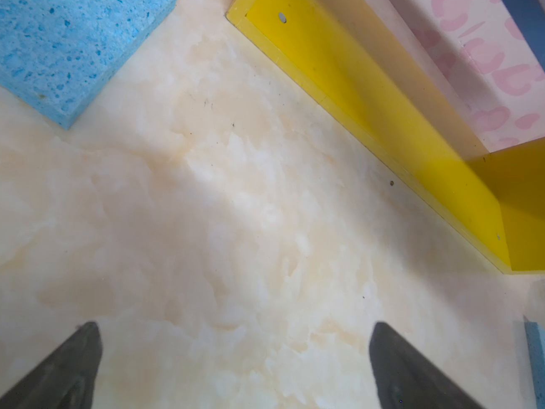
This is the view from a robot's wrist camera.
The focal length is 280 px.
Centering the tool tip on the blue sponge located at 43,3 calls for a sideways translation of 9.1cm to the left.
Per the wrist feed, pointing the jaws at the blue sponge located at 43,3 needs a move up.
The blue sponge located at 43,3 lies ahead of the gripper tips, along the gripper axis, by 9.9cm.
